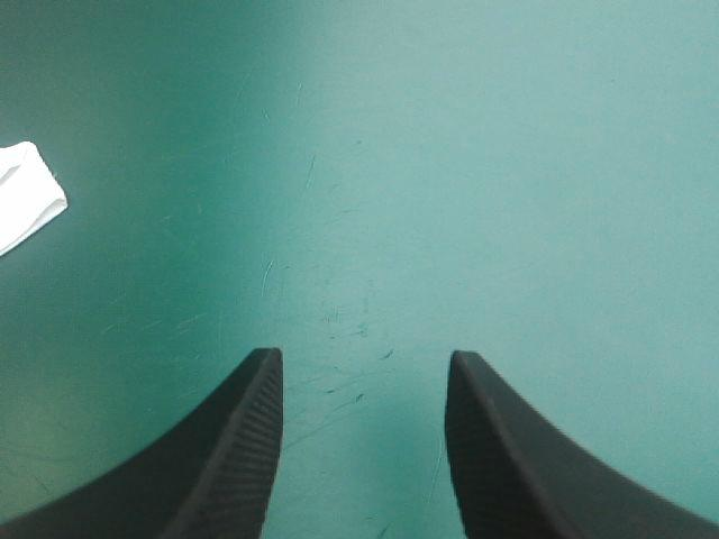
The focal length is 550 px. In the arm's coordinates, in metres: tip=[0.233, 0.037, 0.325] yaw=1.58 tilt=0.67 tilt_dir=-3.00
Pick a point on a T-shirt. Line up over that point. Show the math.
T-shirt: pixel (26, 208)
Where the gripper would land: (396, 406)
Gap right in the picture ≈ -0.265 m
Gap up in the picture ≈ 0.133 m
Picture right, in the arm's axes = (cos(yaw), sin(yaw)) = (cos(1.58), sin(1.58)) = (-0.009, 1.000)
Picture up, in the arm's axes = (-sin(yaw), cos(yaw)) = (-1.000, -0.009)
Move = gap right * picture right + gap up * picture up = -0.265 * (-0.009, 1.000) + 0.133 * (-1.000, -0.009) = (-0.131, -0.266) m
New position = tip + move = (0.233, 0.037) + (-0.131, -0.266) = (0.102, -0.229) m
Length of the move = sqrt((-0.131)^2 + (-0.266)^2) = 0.297 m
Lined up before moving (within 0.02 m)? 0.297 >= 0.02, so no
